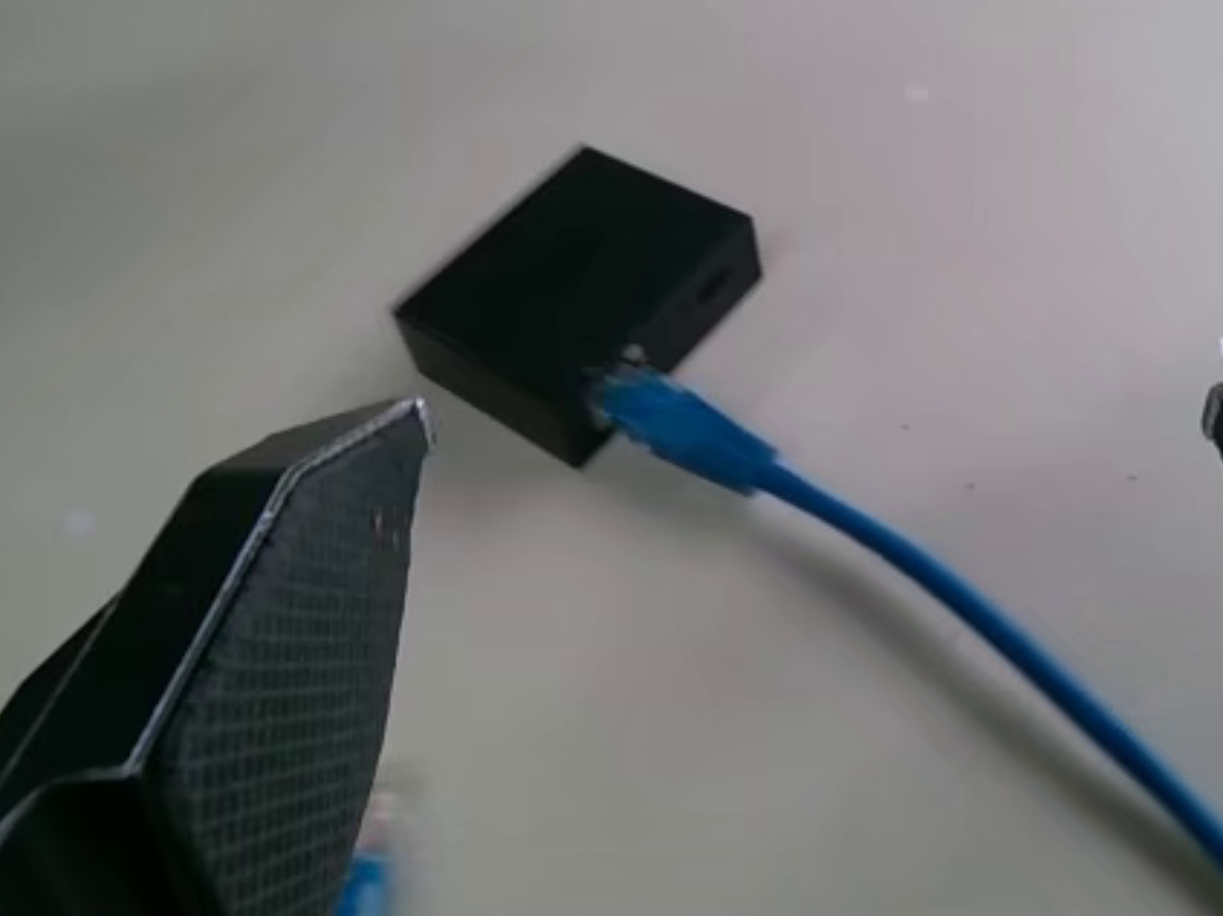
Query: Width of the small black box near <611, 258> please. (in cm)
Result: 5.6 centimetres
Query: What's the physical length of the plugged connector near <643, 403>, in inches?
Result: 1.2 inches
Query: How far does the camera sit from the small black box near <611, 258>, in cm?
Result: 21.1 centimetres
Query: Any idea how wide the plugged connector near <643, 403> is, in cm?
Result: 1.2 centimetres
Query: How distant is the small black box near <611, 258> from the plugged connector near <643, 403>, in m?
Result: 0.033 metres
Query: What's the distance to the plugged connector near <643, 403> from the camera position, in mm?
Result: 192 millimetres
